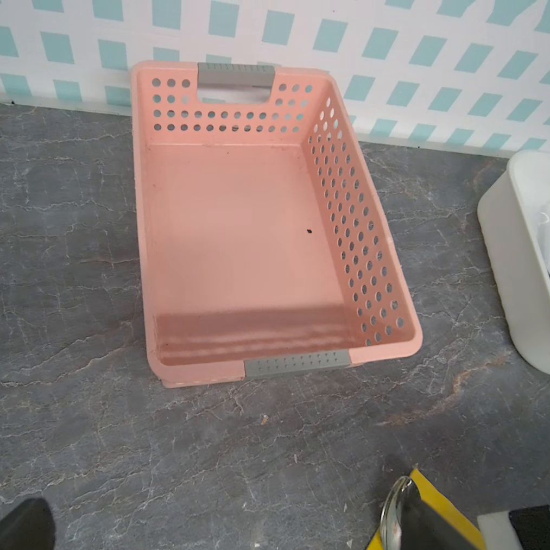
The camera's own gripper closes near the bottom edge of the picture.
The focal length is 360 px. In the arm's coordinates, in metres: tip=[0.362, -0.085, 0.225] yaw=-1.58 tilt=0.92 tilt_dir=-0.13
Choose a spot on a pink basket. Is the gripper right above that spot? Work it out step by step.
Pink basket: pixel (236, 237)
Going straight down, the gripper lands at: (180, 508)
Gap right in the image: about 0.050 m
Gap up in the image: about 0.240 m
Image right, in the arm's axes = (cos(yaw), sin(yaw)) = (cos(-1.58), sin(-1.58)) = (-0.009, -1.000)
Image up, in the arm's axes = (-sin(yaw), cos(yaw)) = (1.000, -0.009)
Move = gap right * image right + gap up * image up = 0.050 * (-0.009, -1.000) + 0.240 * (1.000, -0.009) = (0.240, -0.052) m
New position = tip + move = (0.362, -0.085) + (0.240, -0.052) = (0.602, -0.137) m
Distance to move = sqrt(0.240^2 + (-0.052)^2) = 0.246 m
Lined up (within 0.02 m)? 0.246 >= 0.02, so no
